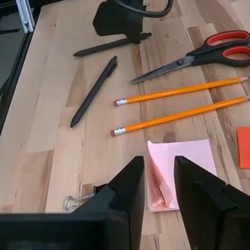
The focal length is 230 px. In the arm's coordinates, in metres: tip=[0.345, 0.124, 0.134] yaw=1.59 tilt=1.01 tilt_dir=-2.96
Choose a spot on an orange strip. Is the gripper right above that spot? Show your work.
Orange strip: at (248, 147)
Going straight down, the gripper lands at: (186, 227)
Gap right in the picture: about 0.077 m
Gap up in the picture: about 0.079 m
Picture right, in the arm's axes = (cos(yaw), sin(yaw)) = (cos(1.59), sin(1.59)) = (-0.019, 1.000)
Picture up, in the arm's axes = (-sin(yaw), cos(yaw)) = (-1.000, -0.019)
Move = gap right * picture right + gap up * picture up = 0.077 * (-0.019, 1.000) + 0.079 * (-1.000, -0.019) = (-0.080, 0.075) m
Target = tip + move = (0.345, 0.124) + (-0.080, 0.075) = (0.265, 0.199) m
Distance to move = sqrt((-0.080)^2 + 0.075^2) = 0.110 m
Lined up (within 0.02 m)? 0.110 >= 0.02, so no
